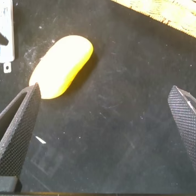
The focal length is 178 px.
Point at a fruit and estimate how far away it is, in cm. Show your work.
Pixel: (63, 64)
Endpoints: (45, 54), (75, 76)
Span in pixels = √((75 - 45)² + (76 - 54)²) = 37 px
Real span ≈ 6.0 cm
Distance from the camera = focal length · real span / span in pixels = 178 · 6.0 / 37 = 28.9 cm
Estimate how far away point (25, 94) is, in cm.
11.9
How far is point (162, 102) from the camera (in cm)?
26.7
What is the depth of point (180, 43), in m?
0.26
